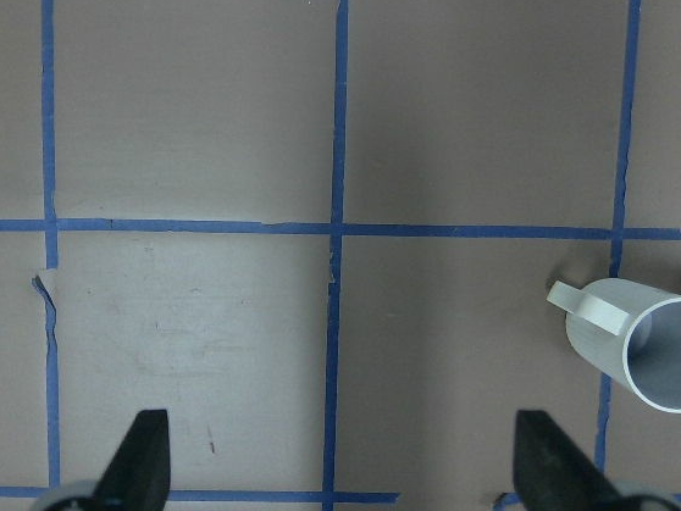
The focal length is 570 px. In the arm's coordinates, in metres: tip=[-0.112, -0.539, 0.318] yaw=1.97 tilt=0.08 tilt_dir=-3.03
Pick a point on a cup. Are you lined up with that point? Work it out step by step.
Cup: at (623, 322)
Where the gripper would land: (303, 272)
Offset right in the picture ≈ 0.224 m
Offset up in the picture ≈ -0.029 m
Picture right, in the arm's axes = (cos(yaw), sin(yaw)) = (cos(1.97), sin(1.97)) = (-0.389, 0.921)
Picture up, in the arm's axes = (-sin(yaw), cos(yaw)) = (-0.921, -0.389)
Move = offset right × picture right + offset up × picture up = 0.224 × (-0.389, 0.921) + (-0.029) × (-0.921, -0.389) = (-0.060, 0.218) m
Goal = tip + move = (-0.112, -0.539) + (-0.060, 0.218) = (-0.172, -0.321) m
Distance to move = √((-0.060)² + 0.218²) = 0.226 m
Lined up (within 0.02 m)? 0.226 ≥ 0.02, so no
